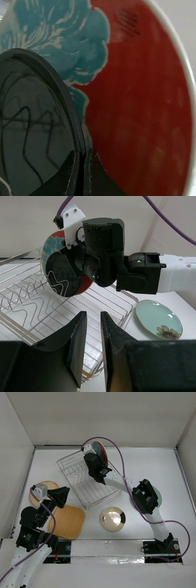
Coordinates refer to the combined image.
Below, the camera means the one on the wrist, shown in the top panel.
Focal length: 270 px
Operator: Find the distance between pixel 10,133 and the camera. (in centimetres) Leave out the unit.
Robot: 19.5
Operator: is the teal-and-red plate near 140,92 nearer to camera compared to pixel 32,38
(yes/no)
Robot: Yes
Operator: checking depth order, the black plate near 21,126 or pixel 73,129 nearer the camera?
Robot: pixel 73,129
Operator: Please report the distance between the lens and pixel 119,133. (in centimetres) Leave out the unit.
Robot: 17.6
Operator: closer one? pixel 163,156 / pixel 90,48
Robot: pixel 163,156
